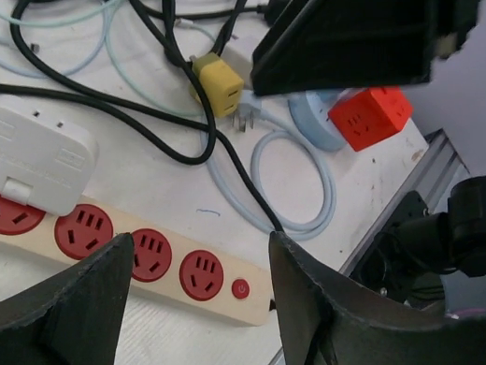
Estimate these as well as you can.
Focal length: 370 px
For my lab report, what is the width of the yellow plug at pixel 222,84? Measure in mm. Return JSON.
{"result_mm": 32}
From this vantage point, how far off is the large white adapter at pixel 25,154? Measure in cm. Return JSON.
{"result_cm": 19}
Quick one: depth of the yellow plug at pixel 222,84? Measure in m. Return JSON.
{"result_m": 0.31}
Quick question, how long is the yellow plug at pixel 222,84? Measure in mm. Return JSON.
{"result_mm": 57}
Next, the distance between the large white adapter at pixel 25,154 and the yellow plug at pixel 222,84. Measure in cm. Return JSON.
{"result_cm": 18}
